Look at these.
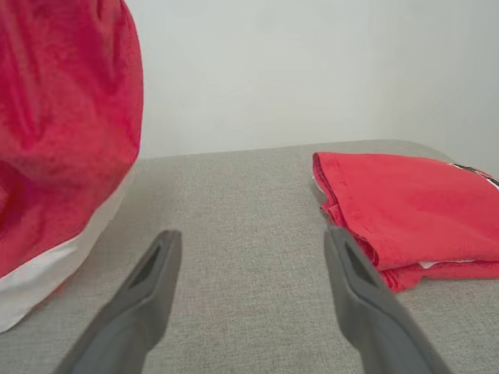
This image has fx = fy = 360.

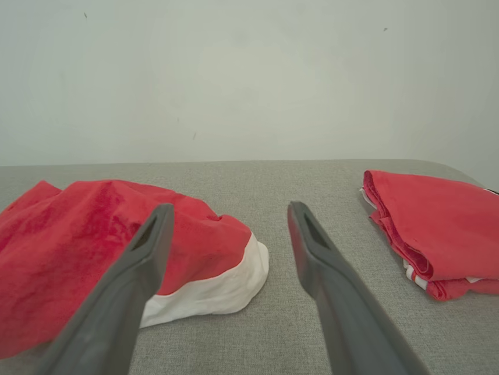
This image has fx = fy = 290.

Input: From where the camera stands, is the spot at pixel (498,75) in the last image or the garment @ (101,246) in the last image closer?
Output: The garment @ (101,246) in the last image
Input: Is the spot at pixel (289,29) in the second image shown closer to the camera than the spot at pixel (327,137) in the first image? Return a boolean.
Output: True
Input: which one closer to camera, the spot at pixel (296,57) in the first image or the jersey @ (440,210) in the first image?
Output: The jersey @ (440,210) in the first image
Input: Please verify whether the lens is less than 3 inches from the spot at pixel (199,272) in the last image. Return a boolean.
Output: False
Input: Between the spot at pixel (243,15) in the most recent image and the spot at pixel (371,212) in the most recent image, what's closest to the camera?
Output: The spot at pixel (371,212) in the most recent image
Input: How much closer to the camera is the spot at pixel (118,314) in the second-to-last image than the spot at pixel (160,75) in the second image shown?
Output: 20.5 inches
